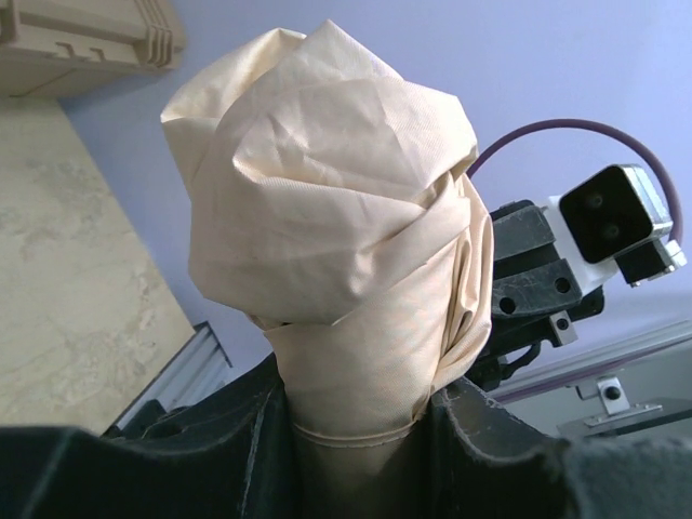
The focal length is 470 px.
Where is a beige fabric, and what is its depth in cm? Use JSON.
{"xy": [325, 150], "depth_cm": 7.4}
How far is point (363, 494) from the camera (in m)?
0.097
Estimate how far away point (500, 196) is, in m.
0.731
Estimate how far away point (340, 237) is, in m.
0.073
